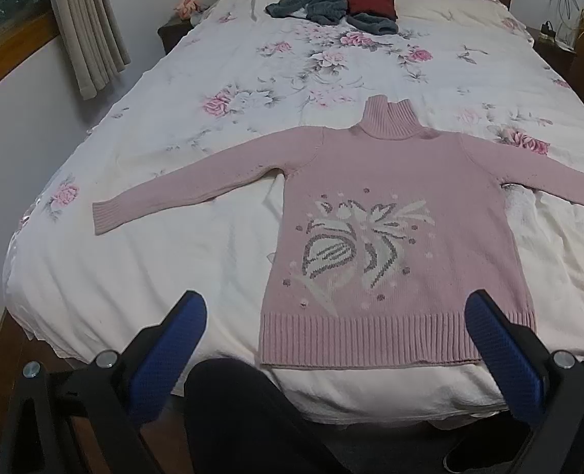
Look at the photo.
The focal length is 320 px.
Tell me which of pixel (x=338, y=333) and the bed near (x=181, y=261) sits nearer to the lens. pixel (x=338, y=333)
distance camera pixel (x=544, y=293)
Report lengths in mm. 391
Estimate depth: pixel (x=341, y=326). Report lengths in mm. 438
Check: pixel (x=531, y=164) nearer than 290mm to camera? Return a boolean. false
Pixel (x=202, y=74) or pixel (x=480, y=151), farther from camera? pixel (x=202, y=74)
